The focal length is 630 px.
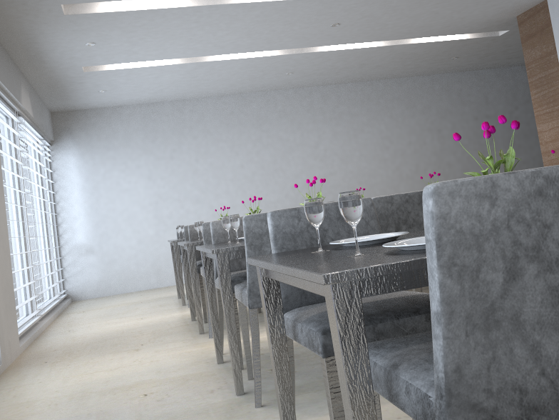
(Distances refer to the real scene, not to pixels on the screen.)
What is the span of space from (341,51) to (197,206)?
2.95 meters

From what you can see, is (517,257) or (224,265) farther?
(224,265)

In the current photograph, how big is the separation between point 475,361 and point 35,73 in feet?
20.3

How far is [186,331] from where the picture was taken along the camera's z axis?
15.4 feet

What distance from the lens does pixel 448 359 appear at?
95cm

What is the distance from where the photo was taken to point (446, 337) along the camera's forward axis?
95 cm

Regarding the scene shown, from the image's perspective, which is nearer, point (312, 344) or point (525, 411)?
point (525, 411)

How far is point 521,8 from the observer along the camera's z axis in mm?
6459

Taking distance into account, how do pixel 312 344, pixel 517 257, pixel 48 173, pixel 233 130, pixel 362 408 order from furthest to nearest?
pixel 233 130 → pixel 48 173 → pixel 312 344 → pixel 362 408 → pixel 517 257

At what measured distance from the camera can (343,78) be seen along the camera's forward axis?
8.82 meters

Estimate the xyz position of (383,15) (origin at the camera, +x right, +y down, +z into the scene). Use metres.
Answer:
(1.01, -1.88, 6.00)

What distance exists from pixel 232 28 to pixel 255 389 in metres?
3.96

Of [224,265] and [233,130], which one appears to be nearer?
[224,265]

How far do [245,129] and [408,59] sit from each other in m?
2.42

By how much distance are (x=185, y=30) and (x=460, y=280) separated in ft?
16.6

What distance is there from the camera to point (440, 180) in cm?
945

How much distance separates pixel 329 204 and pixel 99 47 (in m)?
4.32

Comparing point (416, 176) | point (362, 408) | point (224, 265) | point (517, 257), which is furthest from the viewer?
point (416, 176)

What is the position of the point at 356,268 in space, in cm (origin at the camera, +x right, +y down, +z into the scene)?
(13, 10, 112)

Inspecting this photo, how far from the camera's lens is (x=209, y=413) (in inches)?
102

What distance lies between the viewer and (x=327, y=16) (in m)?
5.76

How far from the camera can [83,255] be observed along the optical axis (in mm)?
8302

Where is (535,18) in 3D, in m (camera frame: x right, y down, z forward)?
(2.66, -1.99, 6.47)
